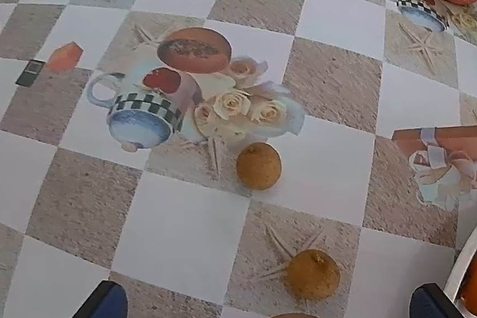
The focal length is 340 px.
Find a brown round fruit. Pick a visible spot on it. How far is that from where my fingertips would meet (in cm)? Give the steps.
Where the fingertips would meet: pixel (264, 272), depth ≈ 13.1 cm
Brown round fruit: pixel (314, 274), depth ≈ 16.0 cm
Forward = object depth - fingertip depth = 16.0 - 13.1 = 2.9 cm
Right of the fingertips ≈ 2.4 cm
Down from the fingertips ≈ 0.9 cm
Distance = √(forward² + right² + down²) = √(2.9² + 2.4² + 0.9²) = 3.9 cm
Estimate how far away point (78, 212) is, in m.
0.183
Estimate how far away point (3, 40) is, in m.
0.219
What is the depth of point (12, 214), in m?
0.178
